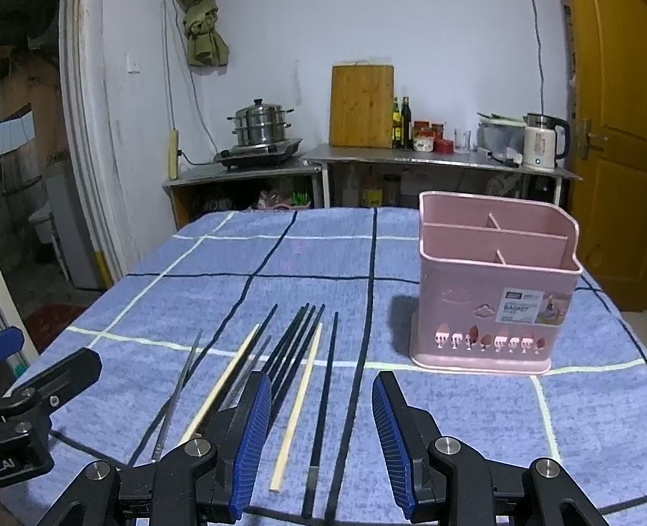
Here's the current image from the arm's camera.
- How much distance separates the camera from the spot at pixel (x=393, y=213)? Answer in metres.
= 0.66
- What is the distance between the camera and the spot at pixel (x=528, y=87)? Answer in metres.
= 1.37
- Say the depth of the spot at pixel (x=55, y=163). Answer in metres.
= 1.44
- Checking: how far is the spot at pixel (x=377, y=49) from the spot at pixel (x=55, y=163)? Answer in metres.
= 1.84
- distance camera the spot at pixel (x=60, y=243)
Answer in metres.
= 1.73
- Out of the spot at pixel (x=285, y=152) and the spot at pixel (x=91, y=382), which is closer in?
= spot at pixel (x=91, y=382)
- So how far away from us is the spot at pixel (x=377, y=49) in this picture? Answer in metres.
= 1.47
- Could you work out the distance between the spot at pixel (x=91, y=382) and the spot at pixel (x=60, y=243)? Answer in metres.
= 2.25
